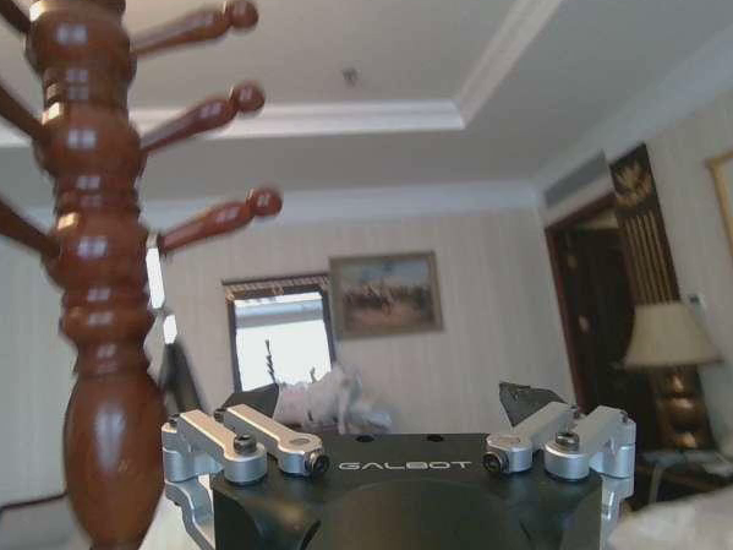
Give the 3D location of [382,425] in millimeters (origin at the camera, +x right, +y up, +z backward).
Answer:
(95, -907, -2894)

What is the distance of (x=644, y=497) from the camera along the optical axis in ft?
7.28

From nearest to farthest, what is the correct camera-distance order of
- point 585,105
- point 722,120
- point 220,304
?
1. point 722,120
2. point 585,105
3. point 220,304

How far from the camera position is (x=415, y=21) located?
6.861 feet

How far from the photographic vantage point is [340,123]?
2693mm

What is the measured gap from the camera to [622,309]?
11.582 feet

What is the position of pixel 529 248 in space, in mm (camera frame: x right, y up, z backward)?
(1313, 217, -3904)

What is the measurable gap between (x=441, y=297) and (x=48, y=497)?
9.539 feet

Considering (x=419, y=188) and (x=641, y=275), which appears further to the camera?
(x=419, y=188)

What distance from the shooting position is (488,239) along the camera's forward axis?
3855 millimetres

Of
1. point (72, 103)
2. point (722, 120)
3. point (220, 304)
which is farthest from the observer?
point (220, 304)

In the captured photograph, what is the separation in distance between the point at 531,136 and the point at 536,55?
0.96 meters

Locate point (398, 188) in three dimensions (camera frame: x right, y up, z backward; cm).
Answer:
(24.6, 67.1, -375.1)

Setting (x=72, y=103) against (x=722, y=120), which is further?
(x=722, y=120)

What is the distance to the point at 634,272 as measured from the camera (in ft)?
9.72

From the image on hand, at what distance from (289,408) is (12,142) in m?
2.06

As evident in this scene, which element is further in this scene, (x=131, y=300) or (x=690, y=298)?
(x=690, y=298)

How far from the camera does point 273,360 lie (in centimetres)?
332.7

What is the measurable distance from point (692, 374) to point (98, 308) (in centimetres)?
303.7

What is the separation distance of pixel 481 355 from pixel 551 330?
626 millimetres

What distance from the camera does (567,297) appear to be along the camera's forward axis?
3742 millimetres

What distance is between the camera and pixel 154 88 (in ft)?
7.54

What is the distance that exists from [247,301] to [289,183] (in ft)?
2.88
